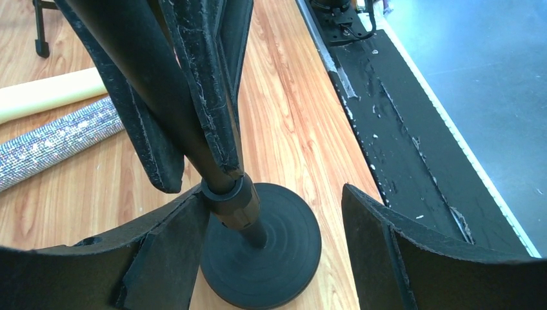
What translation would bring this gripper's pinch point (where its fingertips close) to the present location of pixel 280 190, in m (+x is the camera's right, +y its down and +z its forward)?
(0.003, 0.014, 0.118)

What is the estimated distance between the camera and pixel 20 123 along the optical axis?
326 mm

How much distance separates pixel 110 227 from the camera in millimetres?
272

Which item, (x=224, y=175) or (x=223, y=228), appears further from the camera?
(x=223, y=228)

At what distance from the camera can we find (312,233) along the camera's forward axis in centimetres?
24.8

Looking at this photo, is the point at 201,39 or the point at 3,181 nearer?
the point at 201,39

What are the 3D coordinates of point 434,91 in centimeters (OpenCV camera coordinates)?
(21.4, -9.1, 38.0)

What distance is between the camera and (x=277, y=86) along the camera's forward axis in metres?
0.376

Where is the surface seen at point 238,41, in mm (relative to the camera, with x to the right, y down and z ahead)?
(-14, -42, 100)

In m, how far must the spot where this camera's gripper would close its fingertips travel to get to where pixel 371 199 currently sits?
0.051

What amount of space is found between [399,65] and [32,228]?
1.575 ft

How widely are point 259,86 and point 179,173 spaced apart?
0.310 m

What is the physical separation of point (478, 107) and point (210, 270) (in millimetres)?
387

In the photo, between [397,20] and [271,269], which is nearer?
[271,269]

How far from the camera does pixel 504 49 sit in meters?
0.434

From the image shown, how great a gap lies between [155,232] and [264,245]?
0.171m

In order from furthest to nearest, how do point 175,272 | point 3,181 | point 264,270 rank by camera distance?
1. point 3,181
2. point 264,270
3. point 175,272

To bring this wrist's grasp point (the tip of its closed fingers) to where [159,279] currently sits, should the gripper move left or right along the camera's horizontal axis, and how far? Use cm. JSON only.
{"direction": "left", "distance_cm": 3.4}

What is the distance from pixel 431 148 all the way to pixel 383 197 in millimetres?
93

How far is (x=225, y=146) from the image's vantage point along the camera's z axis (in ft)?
0.249

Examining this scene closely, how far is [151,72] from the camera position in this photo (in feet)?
0.203

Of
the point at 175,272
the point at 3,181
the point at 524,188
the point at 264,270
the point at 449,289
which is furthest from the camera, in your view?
the point at 524,188

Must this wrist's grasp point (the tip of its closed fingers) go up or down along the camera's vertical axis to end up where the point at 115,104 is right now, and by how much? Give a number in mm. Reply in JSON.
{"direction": "up", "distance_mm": 30}

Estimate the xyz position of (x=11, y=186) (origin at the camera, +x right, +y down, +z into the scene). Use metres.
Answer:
(-0.268, 0.029, 0.277)

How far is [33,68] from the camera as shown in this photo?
37.1 centimetres

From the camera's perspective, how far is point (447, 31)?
1.479 feet

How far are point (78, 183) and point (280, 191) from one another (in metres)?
0.216
